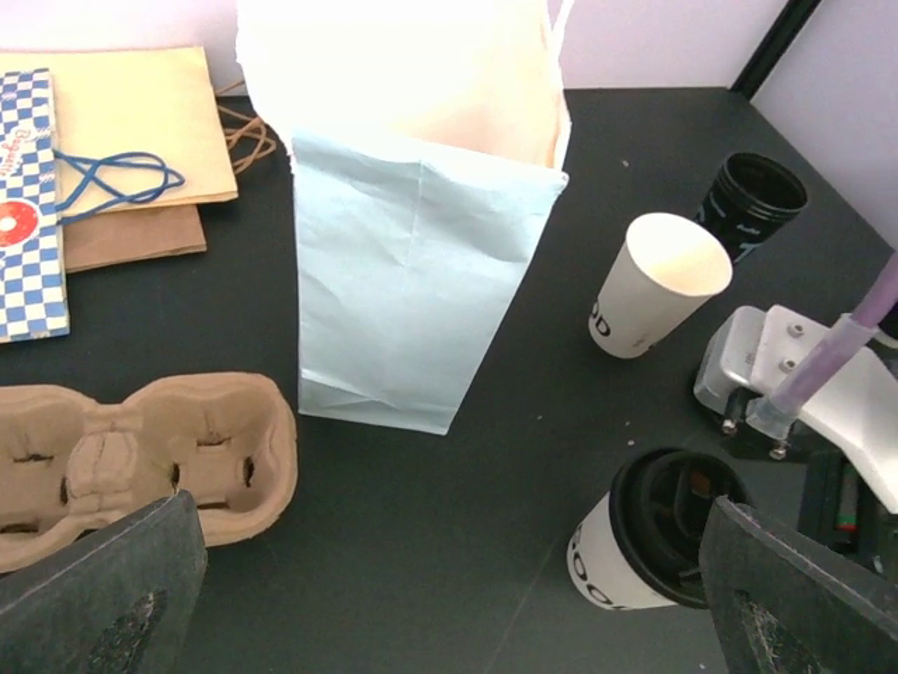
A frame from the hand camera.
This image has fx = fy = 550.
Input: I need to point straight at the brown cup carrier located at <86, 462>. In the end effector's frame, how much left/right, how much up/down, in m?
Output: Left by 0.21 m, down by 0.12 m.
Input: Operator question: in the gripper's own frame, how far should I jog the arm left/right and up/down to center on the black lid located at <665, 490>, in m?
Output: Right by 0.12 m, down by 0.13 m.
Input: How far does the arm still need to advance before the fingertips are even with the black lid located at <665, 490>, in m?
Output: 0.17 m.
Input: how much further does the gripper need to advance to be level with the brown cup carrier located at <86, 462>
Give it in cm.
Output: 17 cm.
